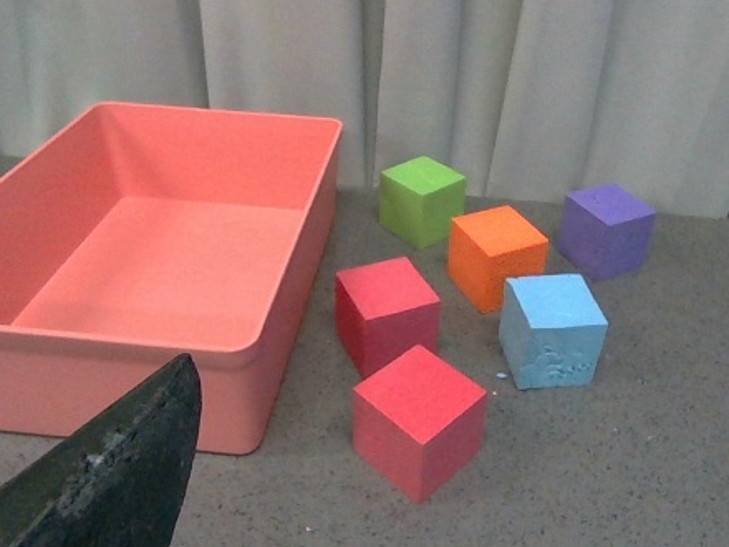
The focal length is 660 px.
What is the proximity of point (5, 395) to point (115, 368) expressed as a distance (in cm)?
8.6

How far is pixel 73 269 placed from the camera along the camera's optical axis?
59.5 centimetres

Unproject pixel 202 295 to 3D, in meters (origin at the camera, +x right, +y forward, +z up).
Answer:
(-0.135, 0.567, -0.019)

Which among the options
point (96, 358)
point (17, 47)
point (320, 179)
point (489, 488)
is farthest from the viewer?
point (17, 47)

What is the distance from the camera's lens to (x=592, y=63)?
0.61m

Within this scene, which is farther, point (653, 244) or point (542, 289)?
point (653, 244)

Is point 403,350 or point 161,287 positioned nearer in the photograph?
point 403,350

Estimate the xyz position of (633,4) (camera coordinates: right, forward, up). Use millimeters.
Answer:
(248, 587, 249)

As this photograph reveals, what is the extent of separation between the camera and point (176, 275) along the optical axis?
1.931 ft

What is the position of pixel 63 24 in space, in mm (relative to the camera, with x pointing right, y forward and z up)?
(-312, 701, 260)

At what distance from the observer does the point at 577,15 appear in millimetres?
578

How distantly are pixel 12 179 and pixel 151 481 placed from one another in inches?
20.04

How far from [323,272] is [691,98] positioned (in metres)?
0.39

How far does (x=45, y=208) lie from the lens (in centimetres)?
56.8

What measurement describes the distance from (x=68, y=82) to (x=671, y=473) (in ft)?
2.29

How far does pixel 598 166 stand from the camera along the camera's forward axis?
683 millimetres

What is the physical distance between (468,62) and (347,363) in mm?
335

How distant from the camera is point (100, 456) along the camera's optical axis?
77 mm

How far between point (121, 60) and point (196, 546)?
499 millimetres

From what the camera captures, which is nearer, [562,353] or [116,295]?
[562,353]

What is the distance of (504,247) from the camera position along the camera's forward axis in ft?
1.74

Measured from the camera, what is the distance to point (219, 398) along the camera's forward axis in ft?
1.28

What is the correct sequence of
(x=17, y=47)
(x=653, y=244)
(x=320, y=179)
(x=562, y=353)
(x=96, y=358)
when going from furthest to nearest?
(x=17, y=47)
(x=653, y=244)
(x=320, y=179)
(x=562, y=353)
(x=96, y=358)
